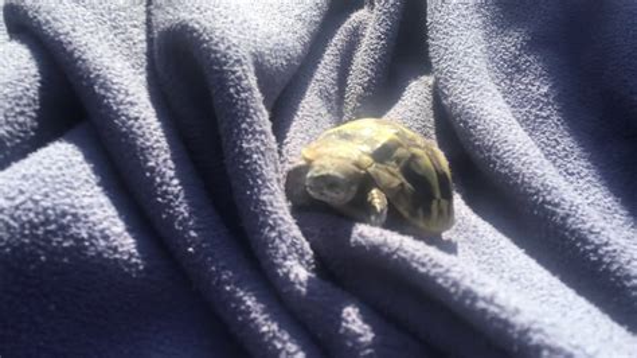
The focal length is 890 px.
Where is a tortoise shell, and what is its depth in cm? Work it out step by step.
Position in the image: (394, 167)
Edge pixels: (332, 128), (452, 206)
Apparent size = √((452 - 332)² + (206 - 128)²) = 143 px
True size ≈ 3.9 cm
Distance = focal length × true size / apparent size = 890 × 3.9 / 143 = 24.3 cm
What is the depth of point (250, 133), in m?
0.218
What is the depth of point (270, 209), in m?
0.214
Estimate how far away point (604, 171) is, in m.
0.254
